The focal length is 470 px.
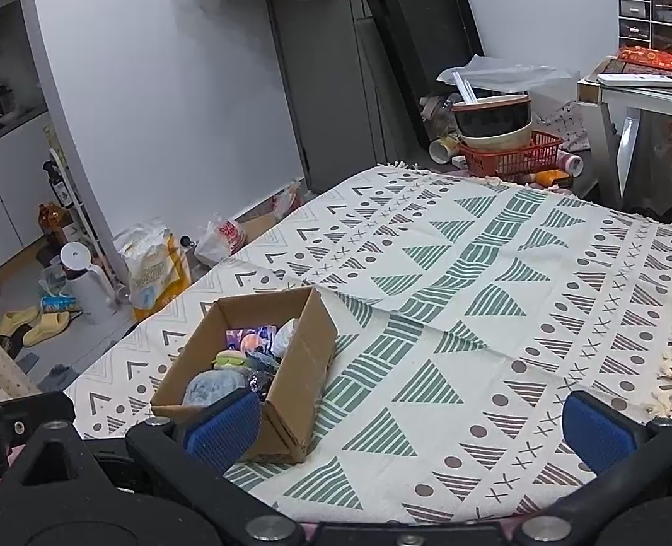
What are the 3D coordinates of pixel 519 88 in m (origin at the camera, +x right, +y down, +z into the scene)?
(0.393, -0.413, 0.930)

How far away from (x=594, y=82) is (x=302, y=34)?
1.335 m

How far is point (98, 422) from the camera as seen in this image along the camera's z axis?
23.96 inches

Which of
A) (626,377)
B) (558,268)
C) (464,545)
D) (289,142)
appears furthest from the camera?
(289,142)

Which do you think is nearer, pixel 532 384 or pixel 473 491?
pixel 473 491

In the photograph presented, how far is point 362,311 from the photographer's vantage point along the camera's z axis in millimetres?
650

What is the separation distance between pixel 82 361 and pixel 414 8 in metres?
1.510

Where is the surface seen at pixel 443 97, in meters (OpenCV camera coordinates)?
(0.242, -0.413, 1.030)

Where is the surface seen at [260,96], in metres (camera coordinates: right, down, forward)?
(-0.326, -0.720, 1.830)

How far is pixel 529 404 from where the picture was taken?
1.496ft

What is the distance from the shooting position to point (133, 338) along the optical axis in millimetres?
741

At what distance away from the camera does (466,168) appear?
1.037 metres

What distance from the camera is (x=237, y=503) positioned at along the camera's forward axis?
0.064 m

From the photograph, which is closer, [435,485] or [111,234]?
[435,485]

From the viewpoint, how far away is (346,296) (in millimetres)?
666

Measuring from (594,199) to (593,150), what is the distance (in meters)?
0.148

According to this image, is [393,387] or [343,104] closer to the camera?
[393,387]

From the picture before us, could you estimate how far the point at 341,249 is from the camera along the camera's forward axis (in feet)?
2.665

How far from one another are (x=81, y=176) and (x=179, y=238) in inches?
18.13

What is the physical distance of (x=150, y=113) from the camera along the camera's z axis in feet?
5.011

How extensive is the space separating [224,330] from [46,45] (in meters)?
1.256

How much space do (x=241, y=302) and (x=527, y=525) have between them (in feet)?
1.910

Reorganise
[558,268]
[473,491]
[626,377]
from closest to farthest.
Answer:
1. [473,491]
2. [626,377]
3. [558,268]
